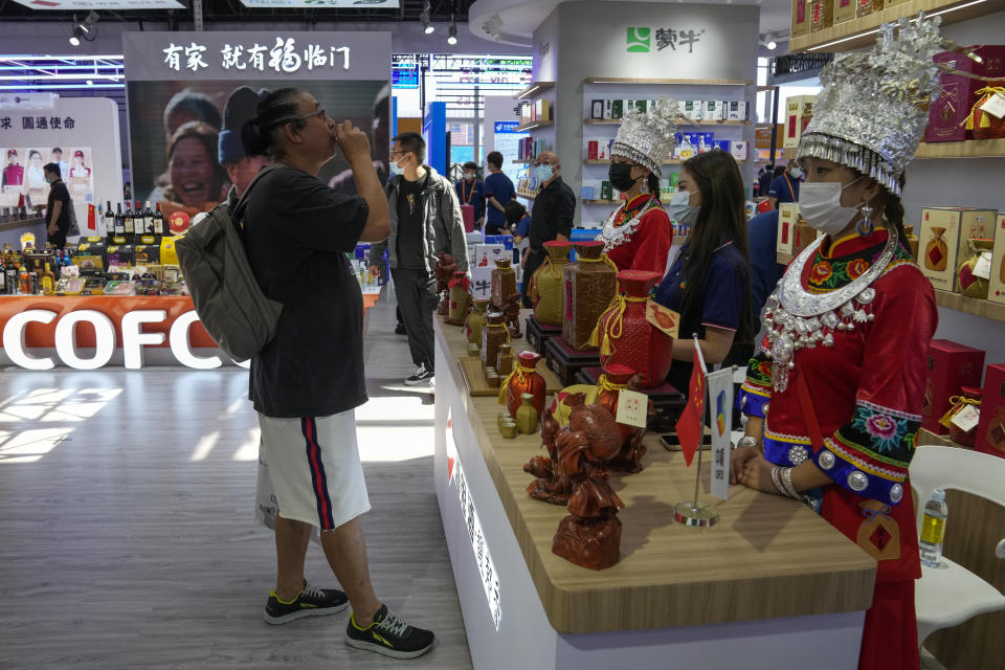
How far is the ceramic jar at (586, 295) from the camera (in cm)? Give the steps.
Edge pixels: (591, 241), (585, 350)
Physical span ≈ 29.7 cm
Span in the image = √((591 − 585)² + (350 − 241)²) = 109 px
Focal length ≈ 800 px
Distance from the camera = focal length × physical span ÷ span in the image = 800 × 29.7 ÷ 109 = 218.0 cm
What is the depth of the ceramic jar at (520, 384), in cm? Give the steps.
Edge pixels: (538, 353), (538, 416)
Physical span ≈ 15.3 cm
Span in the image = 416 − 353 = 63 px
Distance from the camera = focal length × physical span ÷ span in the image = 800 × 15.3 ÷ 63 = 194.3 cm
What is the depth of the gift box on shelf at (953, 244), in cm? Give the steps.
Edge pixels: (953, 207), (953, 291)
Physical span ≈ 26.6 cm
Span in the image = 291 − 207 = 84 px
Distance from the camera = focal length × physical span ÷ span in the image = 800 × 26.6 ÷ 84 = 253.3 cm
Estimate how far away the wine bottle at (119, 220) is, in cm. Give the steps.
Edge pixels: (119, 202), (119, 236)
Physical span ≈ 28.4 cm
Span in the image = 236 − 202 = 34 px
Distance from the camera = focal length × physical span ÷ span in the image = 800 × 28.4 ÷ 34 = 668.2 cm
